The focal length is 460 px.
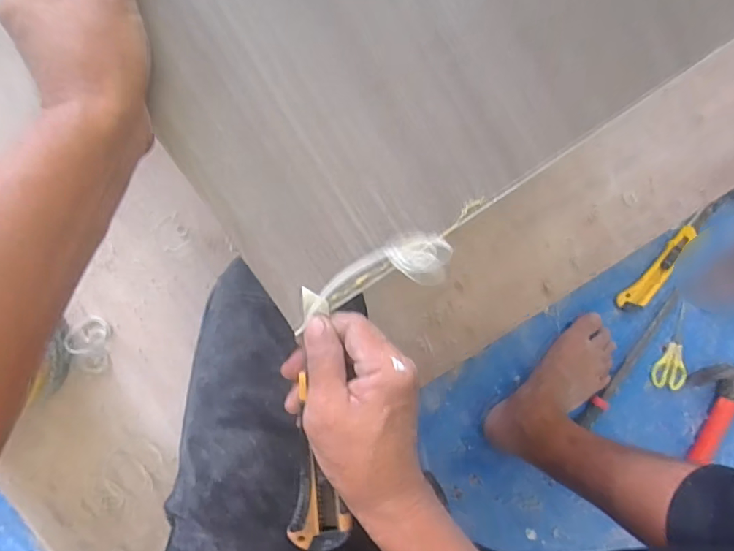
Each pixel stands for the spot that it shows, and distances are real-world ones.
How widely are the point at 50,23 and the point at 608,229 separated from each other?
600mm

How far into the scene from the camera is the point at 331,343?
288 mm

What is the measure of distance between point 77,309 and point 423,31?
1.656ft

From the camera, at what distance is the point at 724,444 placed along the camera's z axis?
666 millimetres

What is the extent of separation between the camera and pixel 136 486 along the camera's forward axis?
585mm

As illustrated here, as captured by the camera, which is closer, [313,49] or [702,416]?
[313,49]

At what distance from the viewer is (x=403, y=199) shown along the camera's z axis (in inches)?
11.73

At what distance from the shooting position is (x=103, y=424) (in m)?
0.572

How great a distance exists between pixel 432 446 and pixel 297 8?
0.552m

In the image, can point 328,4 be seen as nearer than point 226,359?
Yes

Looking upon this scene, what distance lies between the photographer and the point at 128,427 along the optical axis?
1.896 ft

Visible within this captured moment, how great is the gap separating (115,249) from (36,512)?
34.8 cm

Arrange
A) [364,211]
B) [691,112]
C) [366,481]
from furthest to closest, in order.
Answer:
[691,112] > [364,211] > [366,481]

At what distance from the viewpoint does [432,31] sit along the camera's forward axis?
0.285 metres

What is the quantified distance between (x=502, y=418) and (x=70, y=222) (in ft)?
1.788

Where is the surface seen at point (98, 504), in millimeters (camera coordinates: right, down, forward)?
(-335, 286, 584)

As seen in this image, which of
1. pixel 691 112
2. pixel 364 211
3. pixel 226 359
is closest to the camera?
pixel 364 211

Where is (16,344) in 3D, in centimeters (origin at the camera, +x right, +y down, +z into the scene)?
(-15.3, 3.0, 20.5)

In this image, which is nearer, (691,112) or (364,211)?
(364,211)

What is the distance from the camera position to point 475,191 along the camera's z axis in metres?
0.301

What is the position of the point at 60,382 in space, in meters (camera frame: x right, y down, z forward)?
(-0.365, 0.128, 0.558)

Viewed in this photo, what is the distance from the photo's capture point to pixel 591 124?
0.987 feet

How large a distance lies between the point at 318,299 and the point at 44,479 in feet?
1.684
